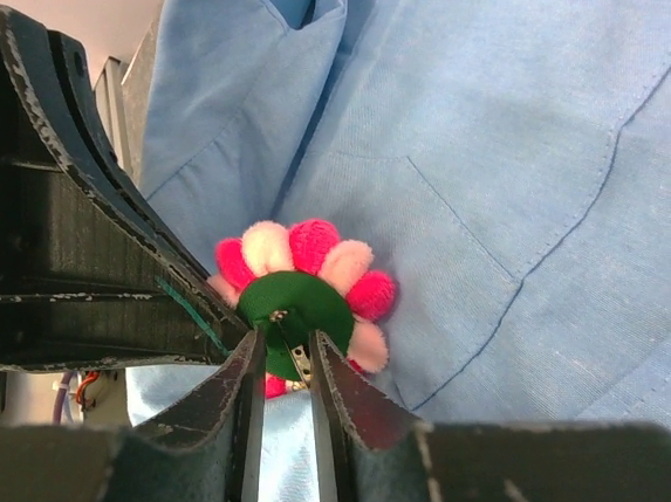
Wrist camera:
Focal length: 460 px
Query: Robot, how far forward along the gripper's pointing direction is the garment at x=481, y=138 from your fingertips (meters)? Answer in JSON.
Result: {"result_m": 0.037}
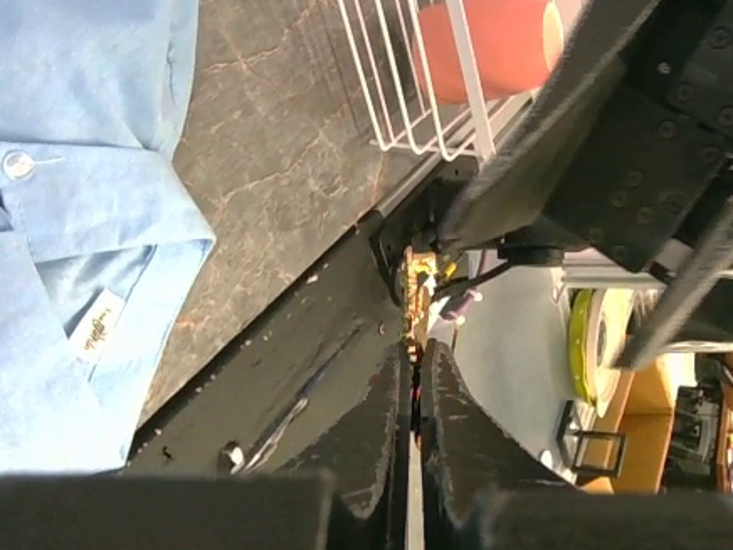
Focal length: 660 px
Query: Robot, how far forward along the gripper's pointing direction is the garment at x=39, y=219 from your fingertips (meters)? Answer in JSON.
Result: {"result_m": 0.107}
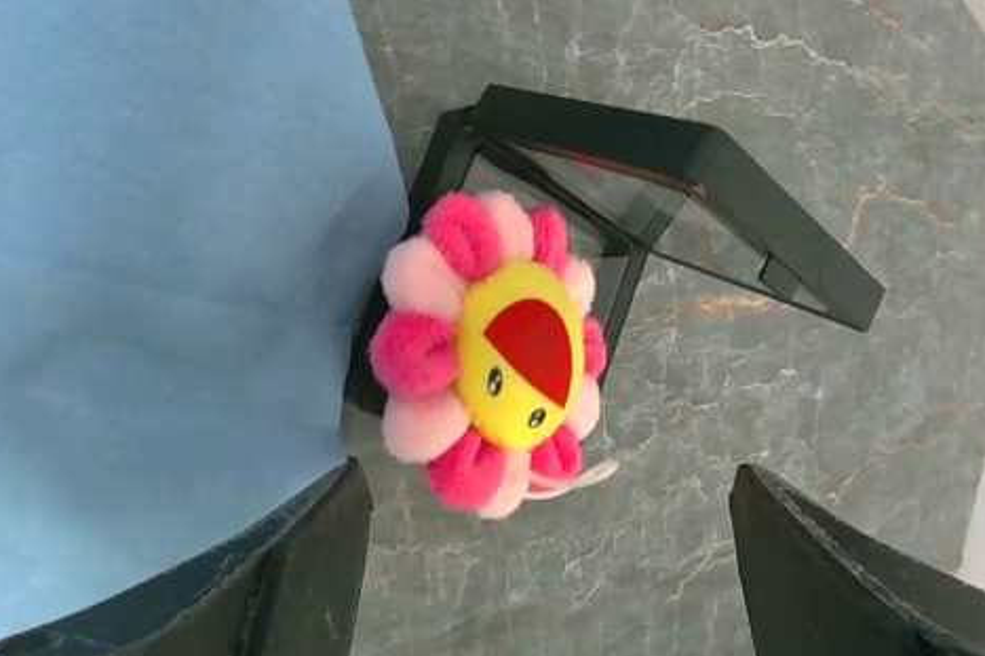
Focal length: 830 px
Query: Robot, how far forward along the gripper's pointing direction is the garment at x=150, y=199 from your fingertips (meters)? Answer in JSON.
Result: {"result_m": 0.023}
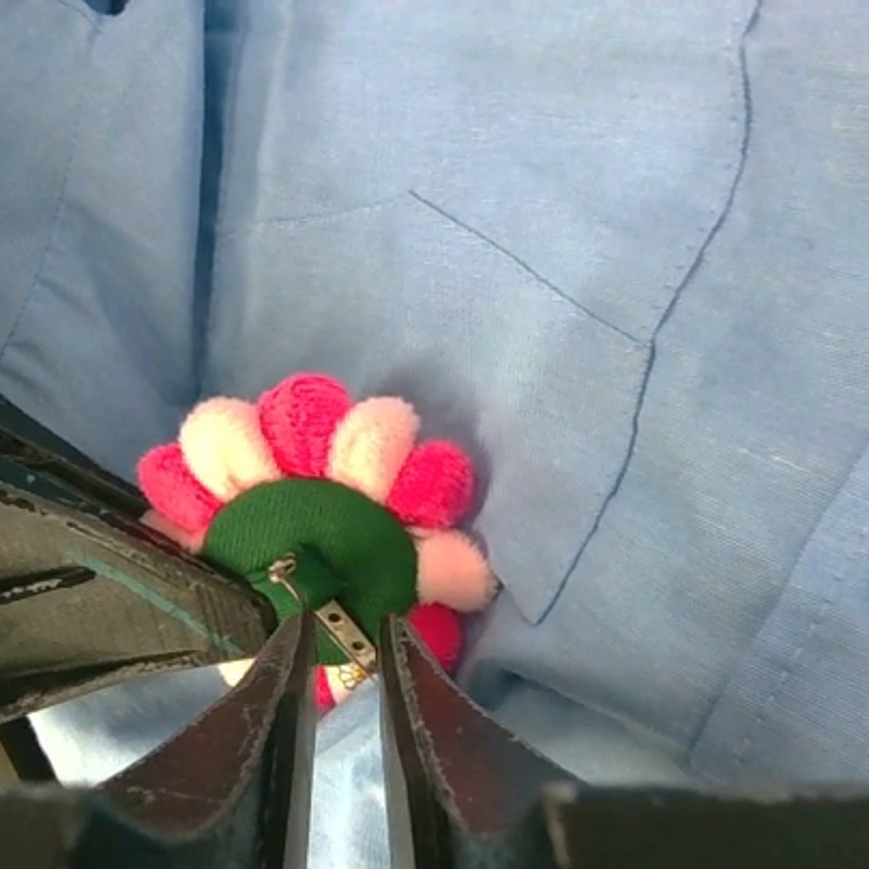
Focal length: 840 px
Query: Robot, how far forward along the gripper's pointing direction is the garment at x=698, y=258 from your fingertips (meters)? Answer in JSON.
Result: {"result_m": 0.026}
